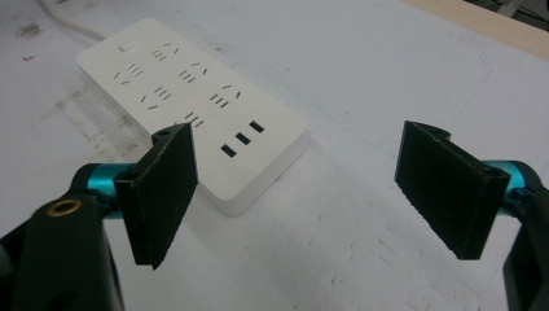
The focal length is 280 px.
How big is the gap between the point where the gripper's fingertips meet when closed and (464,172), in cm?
5.6

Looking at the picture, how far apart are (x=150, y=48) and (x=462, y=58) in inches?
12.01

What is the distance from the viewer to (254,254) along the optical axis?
0.613ft

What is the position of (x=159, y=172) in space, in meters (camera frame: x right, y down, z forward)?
(-0.034, 0.005, 0.083)

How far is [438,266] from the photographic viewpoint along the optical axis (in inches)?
7.06

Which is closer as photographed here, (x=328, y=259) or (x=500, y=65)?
(x=328, y=259)

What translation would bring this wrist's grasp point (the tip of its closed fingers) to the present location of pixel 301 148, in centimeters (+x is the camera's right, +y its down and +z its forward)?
(1.2, -1.2, 10.5)

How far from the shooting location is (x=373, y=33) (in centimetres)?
30.8

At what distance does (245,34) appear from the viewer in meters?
0.313

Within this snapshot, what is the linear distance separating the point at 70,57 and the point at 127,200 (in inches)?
12.41

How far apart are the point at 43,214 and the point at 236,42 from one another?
27.8 centimetres

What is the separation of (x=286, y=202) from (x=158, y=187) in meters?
0.133

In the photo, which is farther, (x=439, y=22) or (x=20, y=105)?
(x=439, y=22)

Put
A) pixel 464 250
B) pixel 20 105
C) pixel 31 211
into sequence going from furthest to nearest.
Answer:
pixel 20 105 > pixel 31 211 > pixel 464 250

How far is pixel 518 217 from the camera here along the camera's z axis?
74 millimetres

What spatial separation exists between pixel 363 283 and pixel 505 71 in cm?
25.1

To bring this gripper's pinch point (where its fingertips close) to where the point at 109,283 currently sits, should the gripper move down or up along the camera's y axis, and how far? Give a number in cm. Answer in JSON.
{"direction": "down", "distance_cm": 1.6}

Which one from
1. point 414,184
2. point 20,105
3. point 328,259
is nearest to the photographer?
point 414,184

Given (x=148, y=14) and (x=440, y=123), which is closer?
(x=440, y=123)

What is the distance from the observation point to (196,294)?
0.175 meters

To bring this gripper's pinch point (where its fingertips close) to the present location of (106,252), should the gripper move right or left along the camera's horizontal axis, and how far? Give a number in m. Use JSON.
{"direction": "left", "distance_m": 0.043}

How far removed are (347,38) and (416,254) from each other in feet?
0.747

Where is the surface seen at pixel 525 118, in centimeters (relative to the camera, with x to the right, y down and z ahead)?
(21.5, -3.1, 24.0)

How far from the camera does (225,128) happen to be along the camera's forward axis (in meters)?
0.206

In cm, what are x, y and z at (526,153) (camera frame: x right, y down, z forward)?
(20.0, -0.1, 22.2)

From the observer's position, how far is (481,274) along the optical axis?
17.6cm

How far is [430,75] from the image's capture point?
27.0 centimetres
